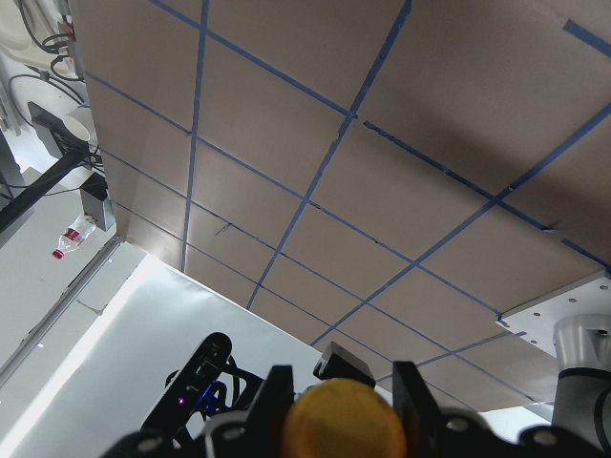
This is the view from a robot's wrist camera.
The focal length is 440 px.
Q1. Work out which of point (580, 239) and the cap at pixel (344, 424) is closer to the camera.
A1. cap at pixel (344, 424)

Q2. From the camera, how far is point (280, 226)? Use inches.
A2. 37.4

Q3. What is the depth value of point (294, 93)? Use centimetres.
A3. 64.2

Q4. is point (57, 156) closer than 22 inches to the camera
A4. no

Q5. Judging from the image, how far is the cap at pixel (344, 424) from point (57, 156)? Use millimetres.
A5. 1403

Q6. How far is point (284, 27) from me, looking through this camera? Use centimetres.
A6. 56.4

